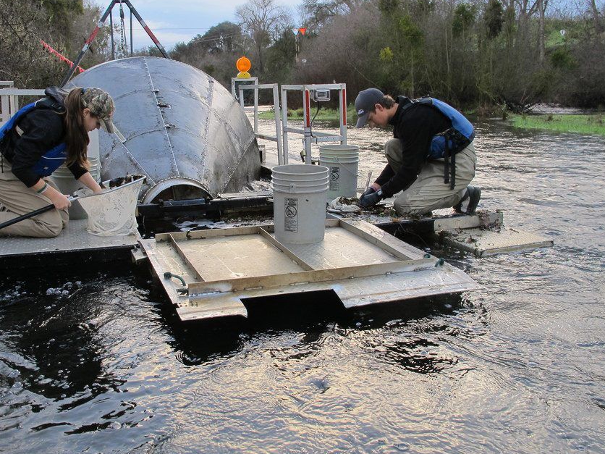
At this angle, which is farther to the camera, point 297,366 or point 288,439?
point 297,366

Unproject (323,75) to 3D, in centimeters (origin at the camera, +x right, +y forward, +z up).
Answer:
(128, 3869, 910)

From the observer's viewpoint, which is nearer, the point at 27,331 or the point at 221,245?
the point at 27,331

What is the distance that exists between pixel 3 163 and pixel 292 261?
110 inches

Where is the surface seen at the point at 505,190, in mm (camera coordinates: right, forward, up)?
(3160, 10142, 565)

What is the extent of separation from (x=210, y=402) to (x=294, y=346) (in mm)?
898

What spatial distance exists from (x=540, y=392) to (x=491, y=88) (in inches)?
1127

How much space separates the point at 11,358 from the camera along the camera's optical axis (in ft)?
13.4

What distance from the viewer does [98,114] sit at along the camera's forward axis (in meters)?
5.37

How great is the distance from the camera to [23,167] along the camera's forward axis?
17.5 feet

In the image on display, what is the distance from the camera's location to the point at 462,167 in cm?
676

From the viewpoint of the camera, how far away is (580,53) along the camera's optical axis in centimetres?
3280

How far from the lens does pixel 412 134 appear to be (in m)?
6.42

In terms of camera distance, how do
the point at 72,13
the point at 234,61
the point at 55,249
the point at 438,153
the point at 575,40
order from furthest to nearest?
the point at 234,61 > the point at 575,40 > the point at 72,13 > the point at 438,153 > the point at 55,249

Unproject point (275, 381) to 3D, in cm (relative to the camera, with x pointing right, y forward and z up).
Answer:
(-16, 386, -93)

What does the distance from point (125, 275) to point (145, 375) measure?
2045mm

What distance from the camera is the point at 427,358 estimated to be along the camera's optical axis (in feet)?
13.7

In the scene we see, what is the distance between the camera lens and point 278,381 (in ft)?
12.7

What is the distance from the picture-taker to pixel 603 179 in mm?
10885

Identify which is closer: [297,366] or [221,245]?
[297,366]

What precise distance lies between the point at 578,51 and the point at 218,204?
3088 centimetres

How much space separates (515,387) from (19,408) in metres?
2.81

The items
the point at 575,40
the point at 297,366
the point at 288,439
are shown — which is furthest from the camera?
the point at 575,40
